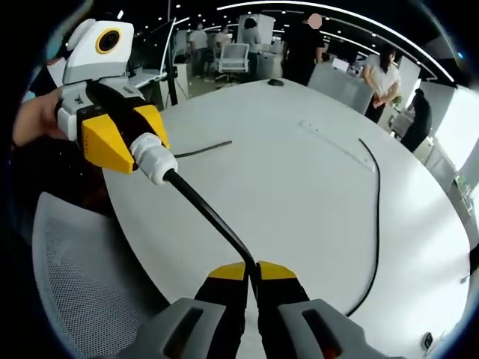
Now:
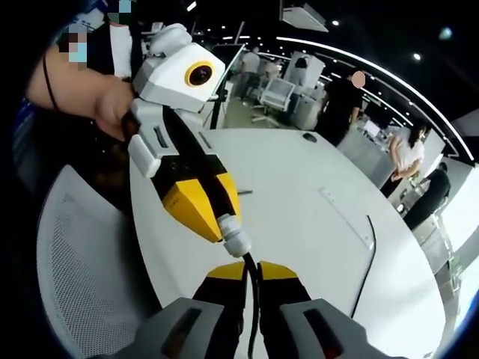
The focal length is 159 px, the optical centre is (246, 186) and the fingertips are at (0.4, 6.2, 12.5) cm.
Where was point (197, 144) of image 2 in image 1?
[117, 94]
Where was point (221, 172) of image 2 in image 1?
[141, 105]
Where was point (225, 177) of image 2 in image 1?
[145, 108]
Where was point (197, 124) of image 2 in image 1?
[123, 82]
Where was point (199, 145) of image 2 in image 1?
[119, 94]
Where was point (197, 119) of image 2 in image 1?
[123, 79]
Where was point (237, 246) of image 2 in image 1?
[150, 164]
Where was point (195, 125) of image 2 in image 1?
[120, 84]
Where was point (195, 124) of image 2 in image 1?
[120, 83]
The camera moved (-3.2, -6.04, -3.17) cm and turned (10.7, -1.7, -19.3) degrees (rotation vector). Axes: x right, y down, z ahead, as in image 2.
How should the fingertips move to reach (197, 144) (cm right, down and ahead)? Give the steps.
Same point in image 1: (117, 94)
Lens distortion: too large to triangulate
Depth ~ 13.2 cm
Right of the camera ~ -4.4 cm
Down from the camera ~ -3.7 cm
From the fingertips = (right, down, depth) - fingertips = (-4.4, -3.7, 13.2) - (0.4, 6.2, 12.5) = (-4.8, -9.9, 0.7) cm
Is that point where the fingertips would close? no
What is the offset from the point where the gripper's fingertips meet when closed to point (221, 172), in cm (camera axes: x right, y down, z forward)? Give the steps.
Same point in image 1: (141, 105)
Lens distortion: too large to triangulate
Depth ~ 13.6 cm
Right of the camera = (x - centre x) * depth / focal length = (221 - 246) * 13.6 / 159 = -2.1 cm
Down from the camera = (y - centre y) * depth / focal length = (172 - 186) * 13.6 / 159 = -1.2 cm
From the fingertips = (right, down, depth) - fingertips = (-2.1, -1.2, 13.6) - (0.4, 6.2, 12.5) = (-2.5, -7.4, 1.1) cm
Is that point where the fingertips would close? no
